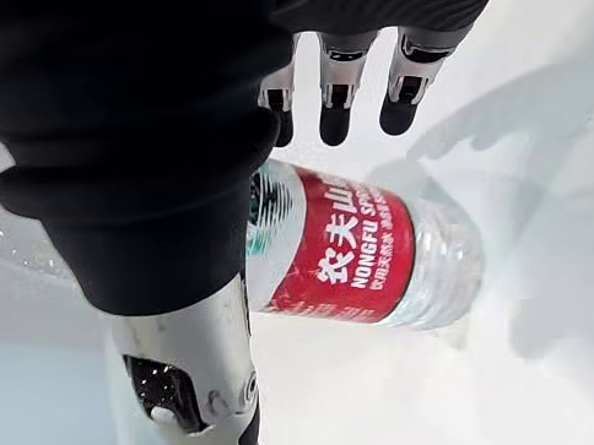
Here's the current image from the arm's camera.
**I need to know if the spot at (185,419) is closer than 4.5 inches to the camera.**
Yes

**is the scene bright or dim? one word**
Bright

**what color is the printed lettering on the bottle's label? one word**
White

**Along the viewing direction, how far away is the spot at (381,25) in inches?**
2.6 inches

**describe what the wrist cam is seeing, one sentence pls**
A black and silver robotic hand is positioned over a clear plastic Nongfu Spring water bottle with a red label, lying on its side on a white surface.

